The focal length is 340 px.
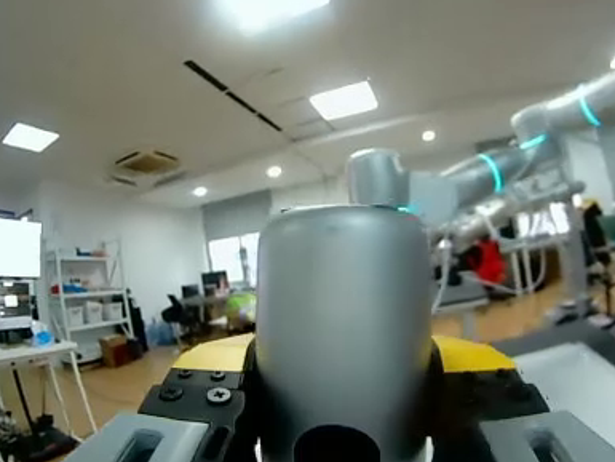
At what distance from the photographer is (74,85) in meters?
2.121

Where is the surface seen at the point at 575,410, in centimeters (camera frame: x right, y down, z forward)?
(35.9, 27.0, 31.4)

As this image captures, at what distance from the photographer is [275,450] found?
0.079 meters

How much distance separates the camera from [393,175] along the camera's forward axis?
0.560 meters

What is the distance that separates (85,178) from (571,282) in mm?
5552

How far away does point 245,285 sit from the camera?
5550mm

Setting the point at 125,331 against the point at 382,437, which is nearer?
the point at 382,437

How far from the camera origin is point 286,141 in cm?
417.4

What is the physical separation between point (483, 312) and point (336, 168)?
3.014 m

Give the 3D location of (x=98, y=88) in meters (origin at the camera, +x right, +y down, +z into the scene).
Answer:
(-1.818, -1.119, 2.284)

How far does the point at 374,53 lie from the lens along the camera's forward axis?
251.1 cm

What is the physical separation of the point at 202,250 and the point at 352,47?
15.703 feet

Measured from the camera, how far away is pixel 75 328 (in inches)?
135.51

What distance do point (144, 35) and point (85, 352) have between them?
3.902 meters

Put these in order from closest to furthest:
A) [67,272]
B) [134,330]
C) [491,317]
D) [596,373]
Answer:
[596,373], [491,317], [67,272], [134,330]

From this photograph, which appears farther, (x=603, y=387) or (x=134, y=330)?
(x=134, y=330)

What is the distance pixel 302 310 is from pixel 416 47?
116.32 inches

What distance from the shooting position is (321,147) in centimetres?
436.0

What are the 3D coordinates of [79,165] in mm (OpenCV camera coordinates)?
(-2999, -738, 3613)

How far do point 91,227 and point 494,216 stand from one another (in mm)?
5056

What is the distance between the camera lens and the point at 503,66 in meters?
2.704

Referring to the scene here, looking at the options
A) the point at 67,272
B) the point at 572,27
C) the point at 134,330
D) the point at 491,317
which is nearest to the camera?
the point at 572,27

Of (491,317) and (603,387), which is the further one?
(491,317)
